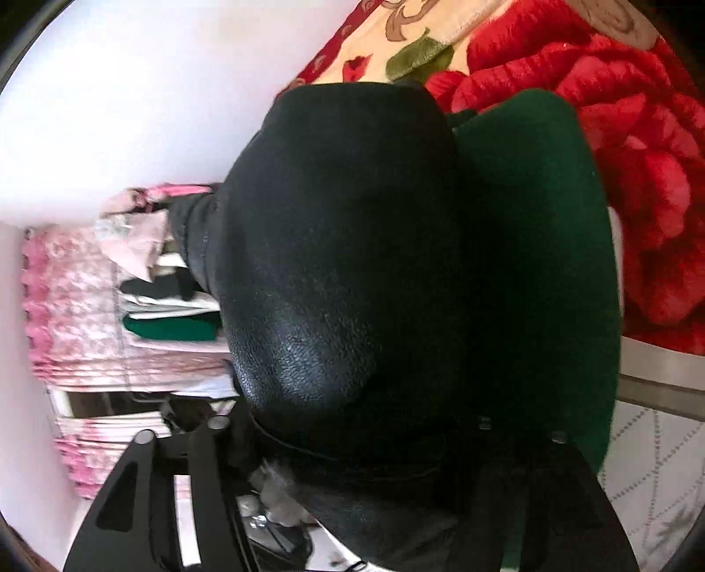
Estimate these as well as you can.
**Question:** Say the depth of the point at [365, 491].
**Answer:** 6.1 cm

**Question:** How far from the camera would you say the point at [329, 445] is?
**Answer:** 6.5 cm

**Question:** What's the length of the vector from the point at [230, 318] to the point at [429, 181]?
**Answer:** 6.4 cm

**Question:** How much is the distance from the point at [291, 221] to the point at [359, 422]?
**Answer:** 5.1 cm

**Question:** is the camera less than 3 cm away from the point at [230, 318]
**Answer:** no

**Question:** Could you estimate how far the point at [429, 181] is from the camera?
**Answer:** 5.8 cm

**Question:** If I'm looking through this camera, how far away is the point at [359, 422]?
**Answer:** 6.2 cm

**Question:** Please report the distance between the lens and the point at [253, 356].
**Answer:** 6.8 cm

